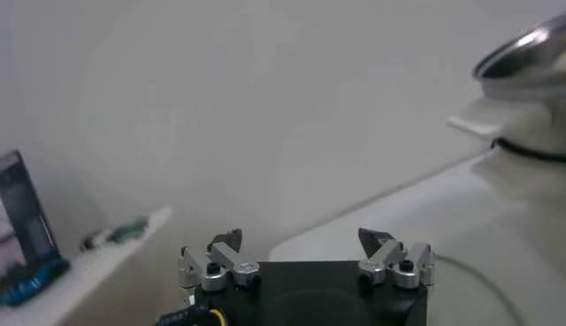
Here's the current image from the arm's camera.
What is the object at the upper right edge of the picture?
A shiny, rounded lid or bowl-like item.
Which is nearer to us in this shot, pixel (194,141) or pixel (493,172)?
pixel (493,172)
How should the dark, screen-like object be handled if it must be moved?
It should be gripped gently by its edges, without pressing on its face.
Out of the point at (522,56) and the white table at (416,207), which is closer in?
the point at (522,56)
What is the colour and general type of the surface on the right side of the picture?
A white, flat tabletop-like surface.
